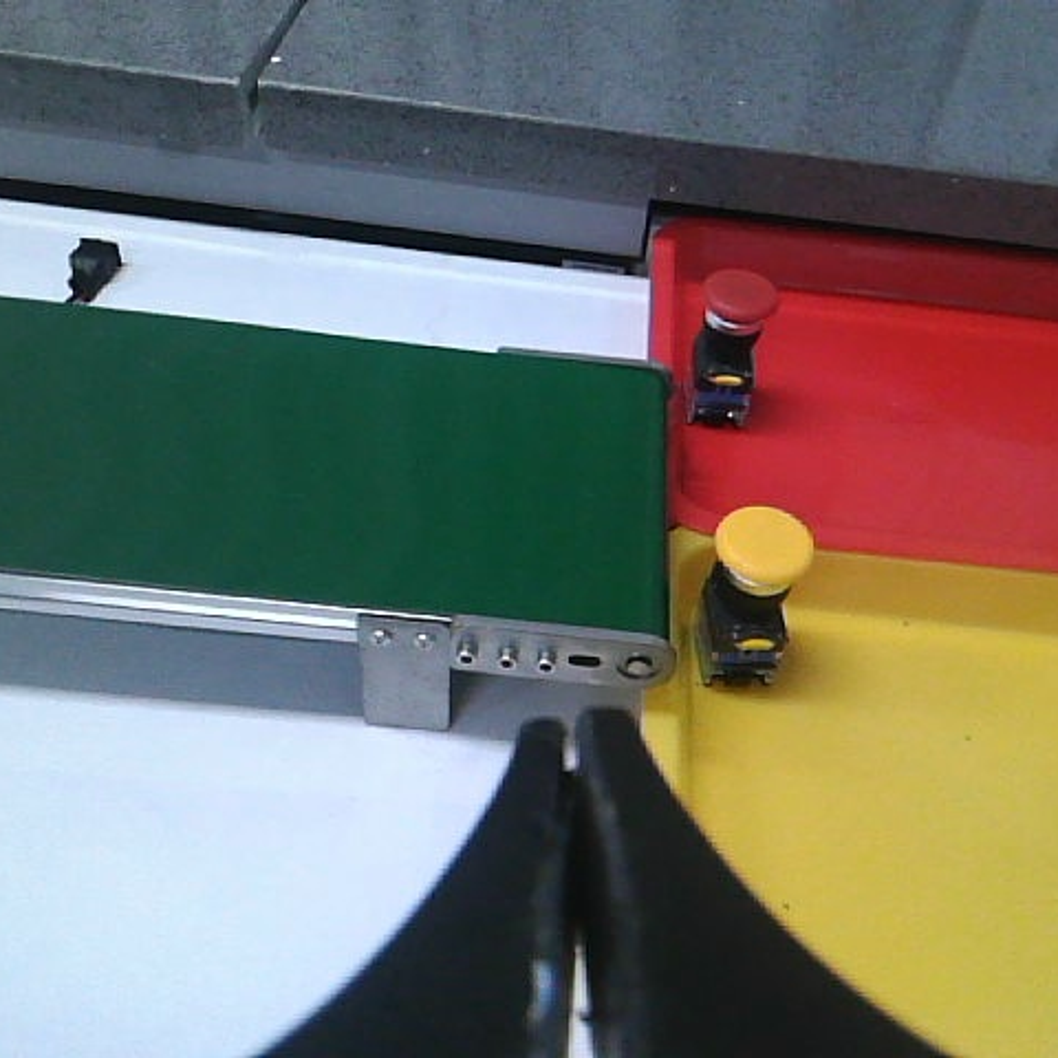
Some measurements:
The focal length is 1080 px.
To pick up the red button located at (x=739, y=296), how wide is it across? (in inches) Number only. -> 1.3
